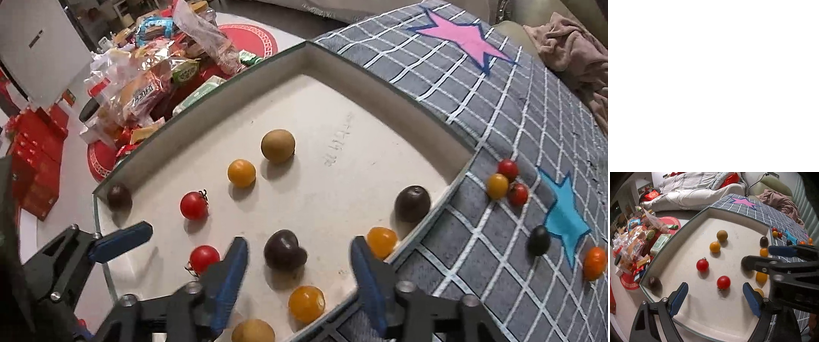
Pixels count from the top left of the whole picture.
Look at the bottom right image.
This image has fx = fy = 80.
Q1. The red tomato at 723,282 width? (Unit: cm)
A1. 2.2 cm wide.

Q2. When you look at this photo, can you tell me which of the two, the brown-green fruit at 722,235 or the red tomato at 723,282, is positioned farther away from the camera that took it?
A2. It's the brown-green fruit.

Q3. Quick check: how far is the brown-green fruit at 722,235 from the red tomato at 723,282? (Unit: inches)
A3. Straight line: 3.9 in.

